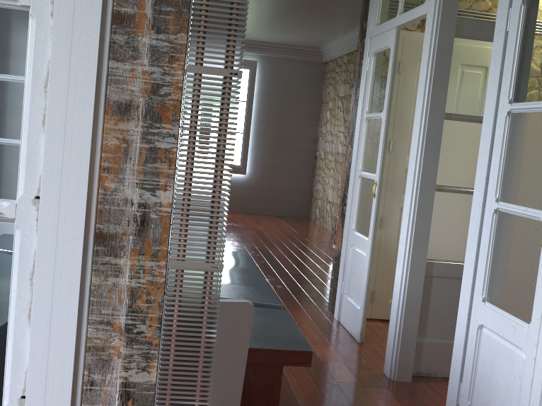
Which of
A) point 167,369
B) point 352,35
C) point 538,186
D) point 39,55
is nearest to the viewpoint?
point 39,55

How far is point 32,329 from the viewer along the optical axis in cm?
128

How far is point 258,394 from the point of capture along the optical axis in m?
2.60

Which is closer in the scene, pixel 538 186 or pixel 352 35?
pixel 538 186

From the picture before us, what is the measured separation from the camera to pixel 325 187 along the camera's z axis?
34.1 feet

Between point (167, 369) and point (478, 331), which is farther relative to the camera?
point (478, 331)

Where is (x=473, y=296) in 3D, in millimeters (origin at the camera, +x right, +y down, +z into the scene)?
(929, 426, 2949)

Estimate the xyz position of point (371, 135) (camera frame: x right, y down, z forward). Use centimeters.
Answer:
(73, -49, 457)

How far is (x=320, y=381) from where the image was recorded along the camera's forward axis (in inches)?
144

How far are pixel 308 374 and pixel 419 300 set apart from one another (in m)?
0.79

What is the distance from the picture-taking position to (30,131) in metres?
1.25

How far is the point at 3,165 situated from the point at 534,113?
2.14 meters

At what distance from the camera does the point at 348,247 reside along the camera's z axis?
4.85 m

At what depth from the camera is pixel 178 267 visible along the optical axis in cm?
128

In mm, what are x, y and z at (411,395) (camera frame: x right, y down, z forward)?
(789, 1086, 3614)

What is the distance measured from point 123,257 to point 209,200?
22 cm

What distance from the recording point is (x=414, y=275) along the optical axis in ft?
12.3

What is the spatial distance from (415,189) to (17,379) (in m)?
2.80

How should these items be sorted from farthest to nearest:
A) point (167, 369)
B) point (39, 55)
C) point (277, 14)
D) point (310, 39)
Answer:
point (310, 39)
point (277, 14)
point (167, 369)
point (39, 55)

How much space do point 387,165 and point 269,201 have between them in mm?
6339

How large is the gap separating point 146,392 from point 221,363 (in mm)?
448

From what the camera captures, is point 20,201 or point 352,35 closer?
point 20,201

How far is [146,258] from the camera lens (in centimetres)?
129
